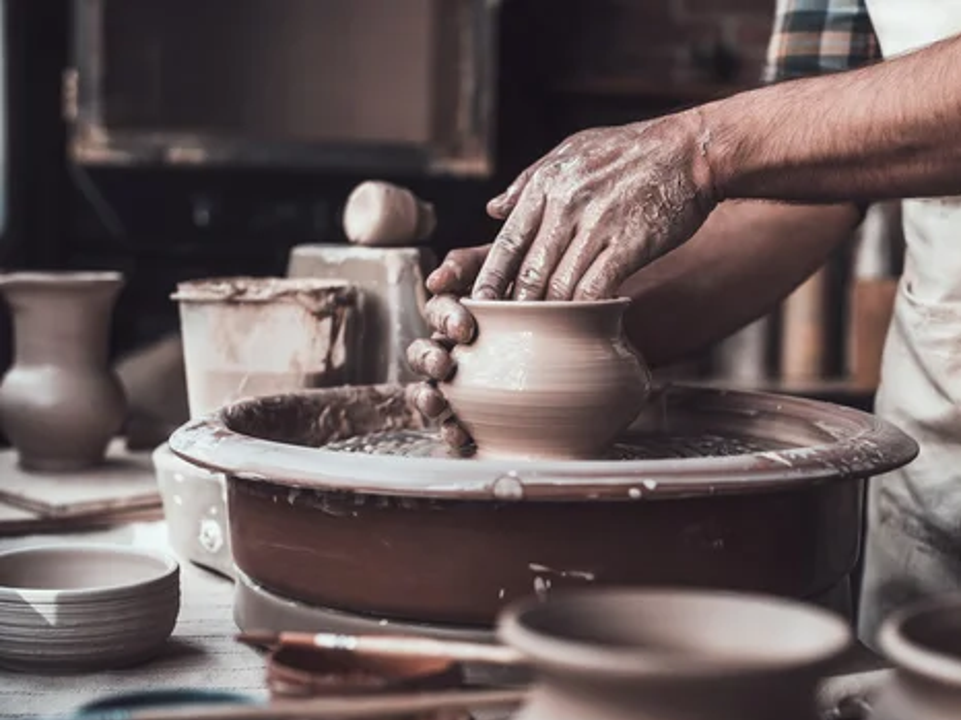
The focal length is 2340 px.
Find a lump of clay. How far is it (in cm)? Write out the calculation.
Position in the image: (386, 215)
Edge pixels: (345, 211), (436, 221)
Size in the image = √((436 - 345)² + (221 - 211)²) = 92 px
Actual size ≈ 6.9 cm
Depth = focal length · actual size / size in the image = 2340 · 6.9 / 92 = 175.5 cm
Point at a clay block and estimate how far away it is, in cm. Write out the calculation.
Position in the image: (378, 300)
Edge pixels: (343, 246), (413, 376)
Size in the image = √((413 - 343)² + (376 - 246)²) = 148 px
Actual size ≈ 11.1 cm
Depth = focal length · actual size / size in the image = 2340 · 11.1 / 148 = 175.5 cm
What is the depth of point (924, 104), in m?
1.437
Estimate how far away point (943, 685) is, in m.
0.965
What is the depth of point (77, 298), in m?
1.966
